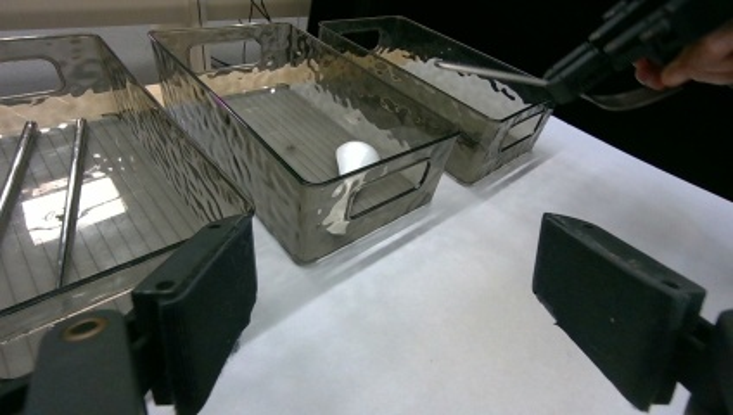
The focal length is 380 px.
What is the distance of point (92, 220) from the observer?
26.2 centimetres

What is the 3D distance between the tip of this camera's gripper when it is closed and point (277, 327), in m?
0.150

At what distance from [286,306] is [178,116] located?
0.752 feet

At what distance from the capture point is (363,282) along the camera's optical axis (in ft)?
0.884

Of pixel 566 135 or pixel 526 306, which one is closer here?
pixel 526 306

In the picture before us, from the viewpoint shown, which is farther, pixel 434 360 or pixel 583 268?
pixel 434 360

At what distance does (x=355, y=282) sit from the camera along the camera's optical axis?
26.8 cm

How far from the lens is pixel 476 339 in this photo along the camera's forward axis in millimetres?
250

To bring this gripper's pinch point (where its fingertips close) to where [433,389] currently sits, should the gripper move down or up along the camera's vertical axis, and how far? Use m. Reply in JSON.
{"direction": "down", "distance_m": 0.099}

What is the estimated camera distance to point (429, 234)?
319mm

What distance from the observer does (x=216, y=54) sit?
0.396 m

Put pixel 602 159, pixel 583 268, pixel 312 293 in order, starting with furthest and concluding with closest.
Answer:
1. pixel 602 159
2. pixel 312 293
3. pixel 583 268

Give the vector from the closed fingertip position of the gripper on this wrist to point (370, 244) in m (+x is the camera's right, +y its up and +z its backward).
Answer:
(-0.006, -0.022, -0.185)

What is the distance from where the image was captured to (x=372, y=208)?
28.2cm

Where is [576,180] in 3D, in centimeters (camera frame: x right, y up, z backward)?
(24.3, 3.1, -43.2)

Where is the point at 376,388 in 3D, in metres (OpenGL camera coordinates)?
(0.005, -0.103, -0.214)

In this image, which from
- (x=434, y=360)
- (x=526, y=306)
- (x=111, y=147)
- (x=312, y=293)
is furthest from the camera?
(x=111, y=147)

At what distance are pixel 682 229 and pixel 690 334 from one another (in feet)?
1.437

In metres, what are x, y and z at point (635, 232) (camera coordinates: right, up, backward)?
(0.272, -0.025, -0.376)

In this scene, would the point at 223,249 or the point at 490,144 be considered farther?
the point at 490,144

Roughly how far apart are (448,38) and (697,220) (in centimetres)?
36.5

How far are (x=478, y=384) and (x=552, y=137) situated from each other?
1.286 feet

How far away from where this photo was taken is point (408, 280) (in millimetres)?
278

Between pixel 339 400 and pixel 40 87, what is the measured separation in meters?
0.361

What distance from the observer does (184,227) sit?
272mm

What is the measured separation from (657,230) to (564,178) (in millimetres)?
104

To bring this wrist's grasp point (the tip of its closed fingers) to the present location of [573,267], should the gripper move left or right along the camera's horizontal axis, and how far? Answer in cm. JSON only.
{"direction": "right", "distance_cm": 3.5}
